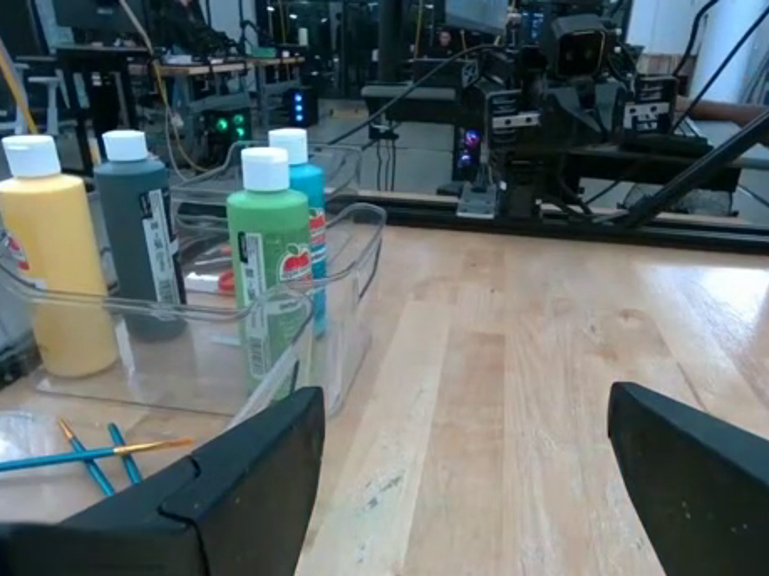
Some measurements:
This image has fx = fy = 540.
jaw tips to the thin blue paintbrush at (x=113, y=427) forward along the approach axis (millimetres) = 197
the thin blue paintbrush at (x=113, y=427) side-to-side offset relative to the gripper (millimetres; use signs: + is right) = -201
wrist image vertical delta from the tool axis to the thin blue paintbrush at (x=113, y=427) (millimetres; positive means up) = -133
